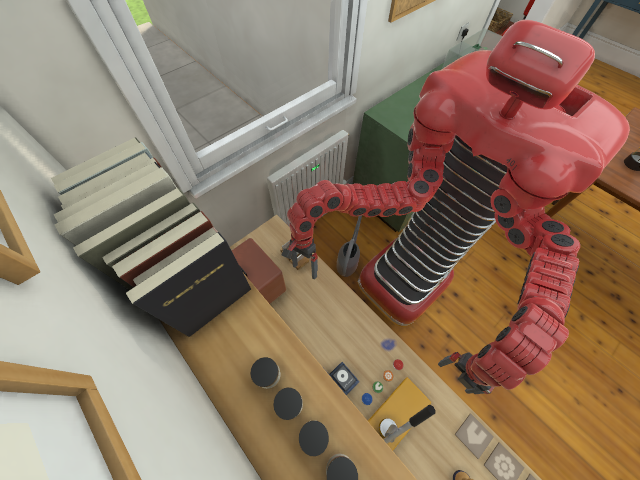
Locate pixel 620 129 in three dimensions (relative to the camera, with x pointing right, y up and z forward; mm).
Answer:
(815, 300, 816)

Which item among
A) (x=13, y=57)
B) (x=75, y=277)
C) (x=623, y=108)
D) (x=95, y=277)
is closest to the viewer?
(x=75, y=277)

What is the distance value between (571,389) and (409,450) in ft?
4.757

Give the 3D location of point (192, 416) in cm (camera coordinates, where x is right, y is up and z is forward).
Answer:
(-18.6, -25.7, 43.9)

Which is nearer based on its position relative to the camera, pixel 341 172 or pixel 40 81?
pixel 40 81

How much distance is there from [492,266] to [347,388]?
1641 mm

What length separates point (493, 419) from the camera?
169.1cm

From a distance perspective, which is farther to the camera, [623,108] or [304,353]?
[623,108]

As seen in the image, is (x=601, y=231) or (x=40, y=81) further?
(x=601, y=231)

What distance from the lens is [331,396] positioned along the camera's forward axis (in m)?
0.583

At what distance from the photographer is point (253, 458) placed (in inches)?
20.99

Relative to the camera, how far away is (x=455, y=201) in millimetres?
1279

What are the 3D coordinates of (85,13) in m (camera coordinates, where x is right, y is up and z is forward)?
(-0.548, 0.529, 0.703)

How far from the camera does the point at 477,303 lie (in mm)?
2025

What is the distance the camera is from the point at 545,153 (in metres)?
0.775

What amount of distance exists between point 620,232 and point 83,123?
3.342m

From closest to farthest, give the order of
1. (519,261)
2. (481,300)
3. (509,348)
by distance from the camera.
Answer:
(509,348), (481,300), (519,261)

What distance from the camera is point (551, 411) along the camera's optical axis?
171.4 cm

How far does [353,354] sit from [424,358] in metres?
0.947

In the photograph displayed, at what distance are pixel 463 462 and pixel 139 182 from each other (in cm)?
119.6

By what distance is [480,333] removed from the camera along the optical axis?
6.321ft

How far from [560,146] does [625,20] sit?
412.3 cm

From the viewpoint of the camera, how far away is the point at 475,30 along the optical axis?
2100 millimetres
